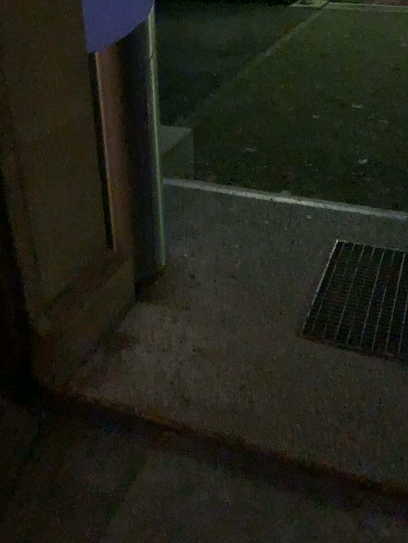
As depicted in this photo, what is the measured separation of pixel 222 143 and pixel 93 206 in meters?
2.92

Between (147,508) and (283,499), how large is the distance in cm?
33

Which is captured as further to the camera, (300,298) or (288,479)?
(300,298)

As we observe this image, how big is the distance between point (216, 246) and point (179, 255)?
0.17 m

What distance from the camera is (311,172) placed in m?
4.34

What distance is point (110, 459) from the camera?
167 cm

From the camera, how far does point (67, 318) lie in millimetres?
1854

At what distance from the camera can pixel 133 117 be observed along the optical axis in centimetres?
201

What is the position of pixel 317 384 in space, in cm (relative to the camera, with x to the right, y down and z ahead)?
(34, 34, 187)

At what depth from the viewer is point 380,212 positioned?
285cm

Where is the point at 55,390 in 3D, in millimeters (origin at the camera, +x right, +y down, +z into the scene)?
(-442, 355, 1853)

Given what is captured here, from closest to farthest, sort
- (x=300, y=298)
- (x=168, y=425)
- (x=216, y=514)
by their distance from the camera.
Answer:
(x=216, y=514)
(x=168, y=425)
(x=300, y=298)

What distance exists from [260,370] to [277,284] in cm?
53

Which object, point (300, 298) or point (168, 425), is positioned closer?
point (168, 425)

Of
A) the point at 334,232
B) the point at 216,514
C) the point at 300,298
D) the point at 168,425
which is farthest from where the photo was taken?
the point at 334,232

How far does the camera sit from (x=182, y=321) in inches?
85.6

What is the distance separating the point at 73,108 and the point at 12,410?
0.85 m

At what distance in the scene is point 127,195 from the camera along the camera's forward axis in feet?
6.92

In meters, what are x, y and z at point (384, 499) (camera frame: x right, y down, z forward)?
(0.44, 0.56, 1.55)

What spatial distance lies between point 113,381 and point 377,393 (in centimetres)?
79

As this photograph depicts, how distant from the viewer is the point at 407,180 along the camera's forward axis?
4.18 metres

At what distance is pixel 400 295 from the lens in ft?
7.47

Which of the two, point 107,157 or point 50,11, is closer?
point 50,11
